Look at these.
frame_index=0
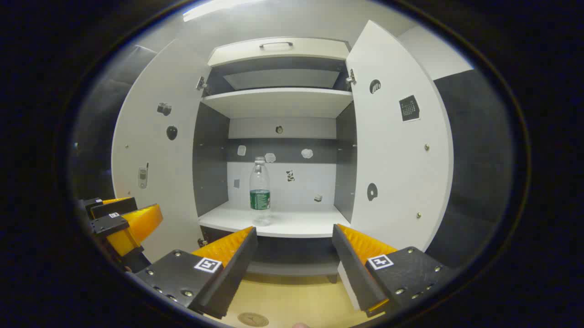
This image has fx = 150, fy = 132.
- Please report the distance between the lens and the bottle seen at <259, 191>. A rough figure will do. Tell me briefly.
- Roughly 427 mm.
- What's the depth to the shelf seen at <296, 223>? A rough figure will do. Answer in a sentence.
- I'd say 431 mm.
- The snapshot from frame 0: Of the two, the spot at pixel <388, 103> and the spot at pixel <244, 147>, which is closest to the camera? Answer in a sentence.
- It's the spot at pixel <388, 103>.
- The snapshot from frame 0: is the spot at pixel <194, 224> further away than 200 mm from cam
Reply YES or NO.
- YES
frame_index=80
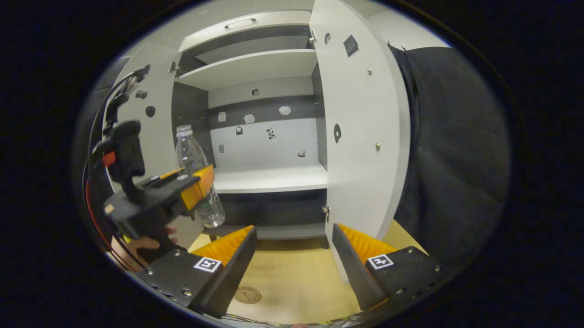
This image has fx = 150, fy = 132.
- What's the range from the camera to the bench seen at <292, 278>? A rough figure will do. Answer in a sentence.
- The camera is 362 mm from the bench seen at <292, 278>.
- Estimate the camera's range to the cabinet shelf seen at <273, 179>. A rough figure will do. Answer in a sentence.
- That's 457 mm.
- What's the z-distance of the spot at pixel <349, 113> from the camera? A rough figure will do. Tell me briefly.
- Estimated at 204 mm.
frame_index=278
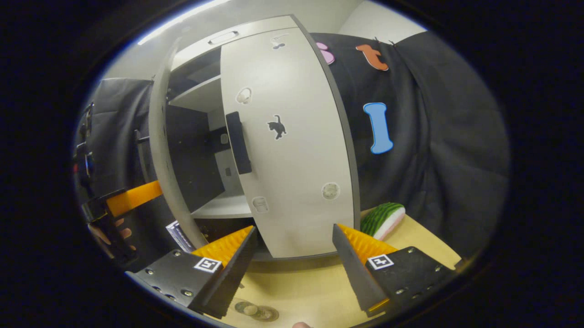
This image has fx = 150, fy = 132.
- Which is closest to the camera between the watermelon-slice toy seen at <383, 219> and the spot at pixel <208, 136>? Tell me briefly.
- the watermelon-slice toy seen at <383, 219>
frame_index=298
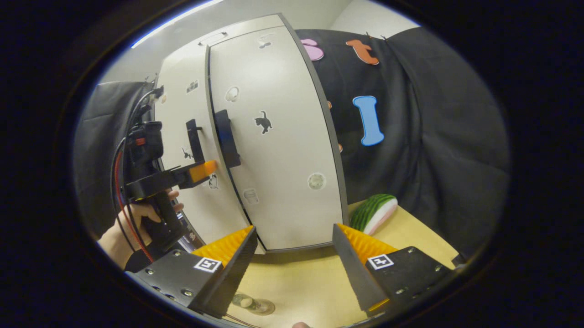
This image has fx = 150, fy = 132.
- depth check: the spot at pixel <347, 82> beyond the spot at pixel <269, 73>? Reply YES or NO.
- YES
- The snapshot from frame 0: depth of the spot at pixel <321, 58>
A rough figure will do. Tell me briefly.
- Roughly 364 mm from the viewpoint.
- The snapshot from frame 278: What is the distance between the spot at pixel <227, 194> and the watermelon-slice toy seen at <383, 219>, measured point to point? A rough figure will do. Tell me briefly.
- About 617 mm.
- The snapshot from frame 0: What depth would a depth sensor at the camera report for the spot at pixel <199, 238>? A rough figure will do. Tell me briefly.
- Around 357 mm.
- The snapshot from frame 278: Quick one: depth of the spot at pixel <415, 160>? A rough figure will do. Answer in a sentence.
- The spot at pixel <415, 160> sits about 631 mm away.
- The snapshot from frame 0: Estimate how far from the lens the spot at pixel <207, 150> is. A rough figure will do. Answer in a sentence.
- That's 475 mm.
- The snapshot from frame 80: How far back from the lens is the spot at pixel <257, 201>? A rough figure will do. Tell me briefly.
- 690 mm or so.
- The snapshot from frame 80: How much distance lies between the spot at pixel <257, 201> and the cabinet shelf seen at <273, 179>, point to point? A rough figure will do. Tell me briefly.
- 300 mm or so.
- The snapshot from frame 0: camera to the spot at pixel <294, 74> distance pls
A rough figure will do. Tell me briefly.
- 511 mm.
